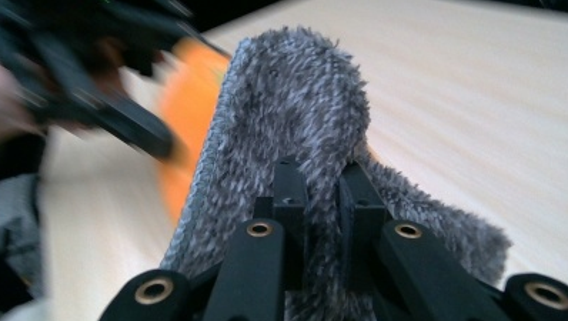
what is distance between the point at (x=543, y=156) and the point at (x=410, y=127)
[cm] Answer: approx. 9.9 centimeters
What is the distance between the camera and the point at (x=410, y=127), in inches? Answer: approx. 11.1 inches
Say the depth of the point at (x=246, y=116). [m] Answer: approx. 0.100 meters
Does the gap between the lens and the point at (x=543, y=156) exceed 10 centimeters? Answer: yes
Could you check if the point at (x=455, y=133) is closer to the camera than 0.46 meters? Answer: yes
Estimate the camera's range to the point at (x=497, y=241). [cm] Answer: approx. 9.4 centimeters
